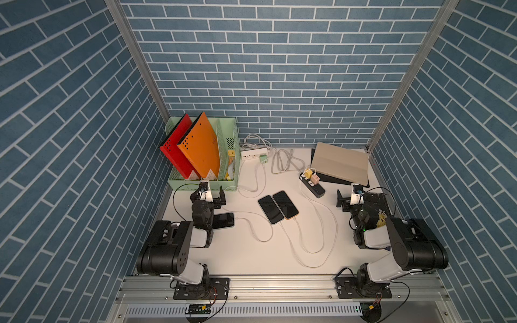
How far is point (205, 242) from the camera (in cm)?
67.7
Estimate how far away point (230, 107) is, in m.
1.05
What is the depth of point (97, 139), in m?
0.65
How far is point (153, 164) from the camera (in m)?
0.97
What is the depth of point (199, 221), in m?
0.70
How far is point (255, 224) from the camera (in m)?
0.92
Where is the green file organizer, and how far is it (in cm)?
(171, 123), 100.2 cm
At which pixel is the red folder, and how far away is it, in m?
(170, 147), 0.840 m
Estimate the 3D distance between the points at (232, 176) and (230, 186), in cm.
8.7
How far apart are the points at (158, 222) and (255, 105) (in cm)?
73.7
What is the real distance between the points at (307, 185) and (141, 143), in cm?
81.4
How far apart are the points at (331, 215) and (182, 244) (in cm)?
70.2
